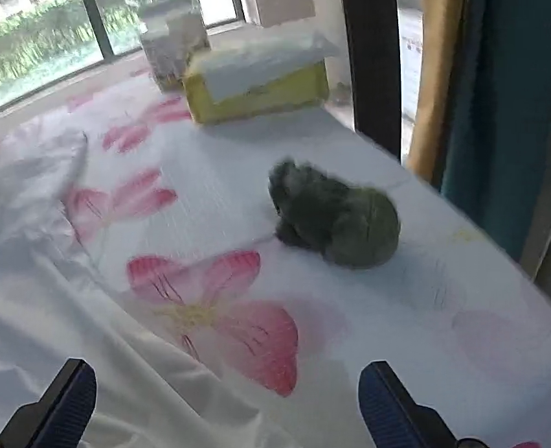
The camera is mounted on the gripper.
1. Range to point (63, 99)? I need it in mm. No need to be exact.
1713 millimetres.
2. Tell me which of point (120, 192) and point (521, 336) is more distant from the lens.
Point (120, 192).
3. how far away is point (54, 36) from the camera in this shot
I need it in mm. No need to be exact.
1617 millimetres.
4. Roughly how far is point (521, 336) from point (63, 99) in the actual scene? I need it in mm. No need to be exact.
2055 millimetres.
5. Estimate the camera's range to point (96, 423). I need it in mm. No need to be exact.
135 millimetres.
